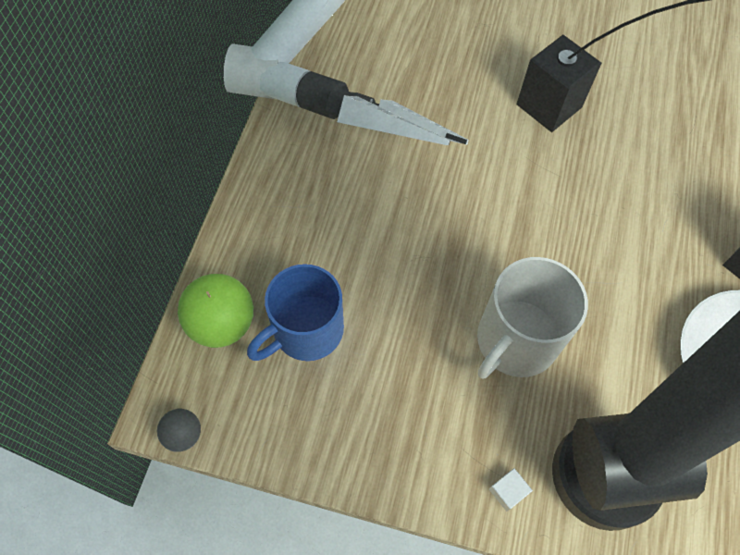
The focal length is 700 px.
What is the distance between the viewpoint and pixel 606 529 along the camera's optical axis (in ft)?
2.24

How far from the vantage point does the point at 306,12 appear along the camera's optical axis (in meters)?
0.77

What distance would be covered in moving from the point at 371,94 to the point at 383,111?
0.21m

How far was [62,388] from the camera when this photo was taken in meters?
1.11

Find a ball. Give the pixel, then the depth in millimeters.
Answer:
[178, 430], 686 millimeters

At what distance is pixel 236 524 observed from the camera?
154.4 centimetres

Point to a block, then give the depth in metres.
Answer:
(511, 489), 0.686 metres

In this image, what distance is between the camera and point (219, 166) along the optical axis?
1.57 m

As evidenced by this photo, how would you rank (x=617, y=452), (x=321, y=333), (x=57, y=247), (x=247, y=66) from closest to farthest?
(x=617, y=452) < (x=321, y=333) < (x=247, y=66) < (x=57, y=247)

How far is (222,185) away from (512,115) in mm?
382

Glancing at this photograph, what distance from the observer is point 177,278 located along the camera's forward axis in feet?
4.86

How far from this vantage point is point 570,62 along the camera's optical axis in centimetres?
83.1

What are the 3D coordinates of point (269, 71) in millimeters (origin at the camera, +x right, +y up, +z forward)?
(-114, 233, 795)

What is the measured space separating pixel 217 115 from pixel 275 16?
365 mm

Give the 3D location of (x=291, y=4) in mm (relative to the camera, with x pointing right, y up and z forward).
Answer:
(-87, 304, 780)

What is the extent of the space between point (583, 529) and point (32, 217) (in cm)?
76.9

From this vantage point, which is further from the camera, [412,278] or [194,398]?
[412,278]

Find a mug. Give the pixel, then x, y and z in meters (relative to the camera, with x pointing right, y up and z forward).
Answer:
(302, 311), at (-0.076, -0.038, 0.783)

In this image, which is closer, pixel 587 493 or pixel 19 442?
pixel 587 493

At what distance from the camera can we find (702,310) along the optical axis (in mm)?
768
